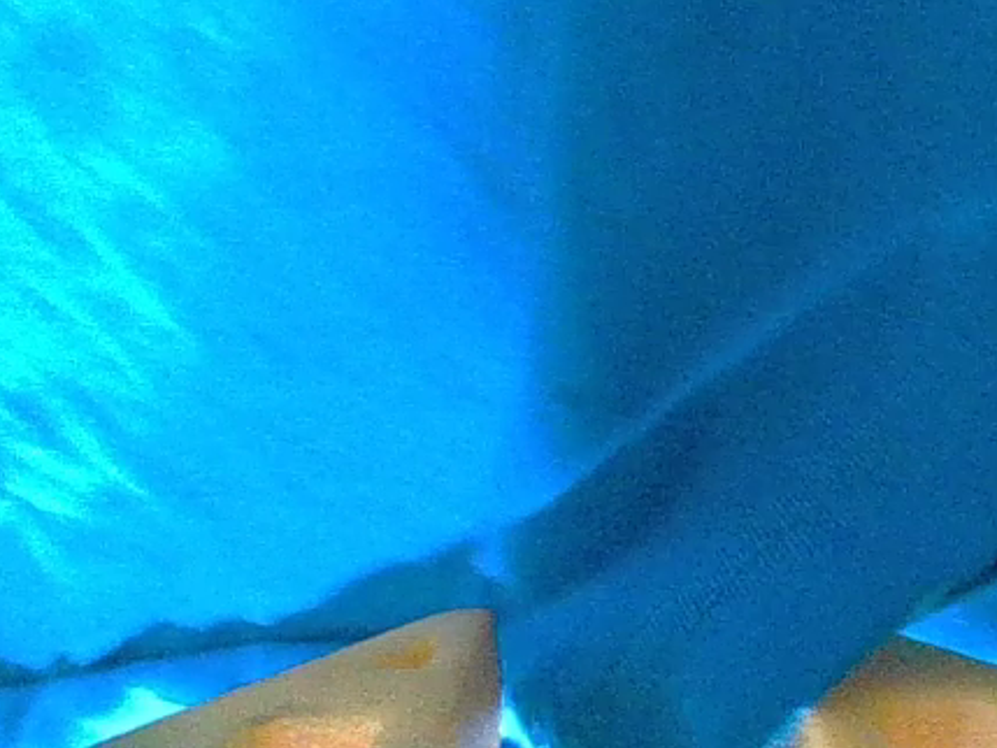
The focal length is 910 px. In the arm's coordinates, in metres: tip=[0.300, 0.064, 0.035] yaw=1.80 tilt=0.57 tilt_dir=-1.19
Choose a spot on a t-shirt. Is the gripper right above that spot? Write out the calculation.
T-shirt: at (214, 214)
Where the gripper would land: (627, 651)
Error right in the picture ≈ -0.087 m
Error up in the picture ≈ 0.021 m
Picture right, in the arm's axes = (cos(yaw), sin(yaw)) = (cos(1.80), sin(1.80)) = (-0.227, 0.974)
Picture up, in the arm's axes = (-sin(yaw), cos(yaw)) = (-0.974, -0.227)
Move = error right * picture right + error up * picture up = -0.087 * (-0.227, 0.974) + 0.021 * (-0.974, -0.227) = (-0.001, -0.090) m
New position = tip + move = (0.300, 0.064) + (-0.001, -0.090) = (0.299, -0.026) m
Length of the move = sqrt((-0.001)^2 + (-0.090)^2) = 0.090 m
Lined up (within 0.02 m)? 0.090 >= 0.02, so no
